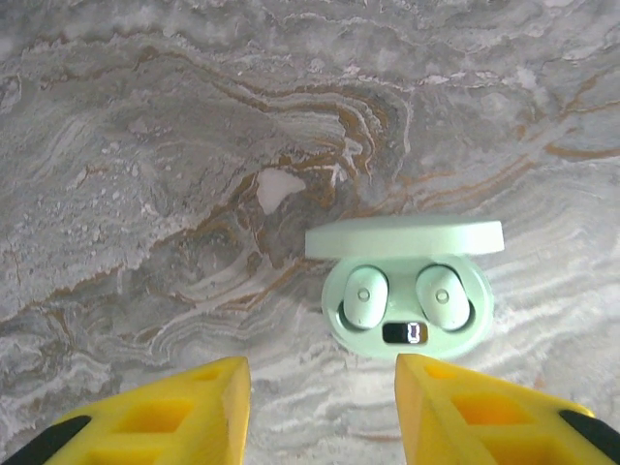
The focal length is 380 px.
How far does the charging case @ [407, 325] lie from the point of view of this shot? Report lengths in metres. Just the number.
0.133

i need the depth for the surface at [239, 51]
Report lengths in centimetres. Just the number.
16.7

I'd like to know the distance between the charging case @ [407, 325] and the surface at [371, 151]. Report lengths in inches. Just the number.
2.7

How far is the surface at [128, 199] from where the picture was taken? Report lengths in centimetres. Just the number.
18.2

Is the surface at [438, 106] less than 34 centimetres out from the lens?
Yep.

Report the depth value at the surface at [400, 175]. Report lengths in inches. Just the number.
6.0

